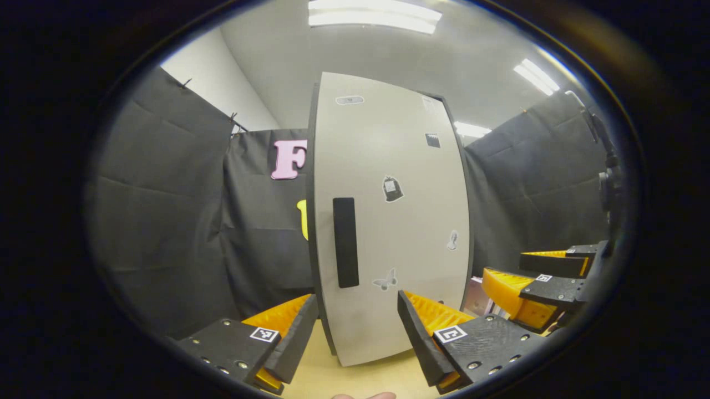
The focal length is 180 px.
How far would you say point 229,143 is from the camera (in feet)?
3.801

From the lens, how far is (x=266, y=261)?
3.277 ft

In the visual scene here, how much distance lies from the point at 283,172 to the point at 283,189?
0.161 m

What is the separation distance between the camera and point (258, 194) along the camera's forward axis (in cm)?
114.0

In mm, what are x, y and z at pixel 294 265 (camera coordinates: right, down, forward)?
(-392, 464, 1038)

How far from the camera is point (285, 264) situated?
3.369 ft

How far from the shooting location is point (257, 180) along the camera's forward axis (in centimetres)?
117.3

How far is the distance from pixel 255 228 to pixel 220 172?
0.574 meters

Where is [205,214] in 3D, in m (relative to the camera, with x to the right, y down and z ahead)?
(-0.950, 0.083, 0.833)

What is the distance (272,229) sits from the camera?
3.567 feet

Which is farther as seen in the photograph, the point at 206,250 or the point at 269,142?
the point at 269,142

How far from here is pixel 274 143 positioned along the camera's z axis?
1.322 metres

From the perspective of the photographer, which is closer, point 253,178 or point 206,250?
point 206,250

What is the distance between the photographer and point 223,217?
0.989 meters

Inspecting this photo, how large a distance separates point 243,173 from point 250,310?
1.145m

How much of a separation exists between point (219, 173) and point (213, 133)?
1.258 feet
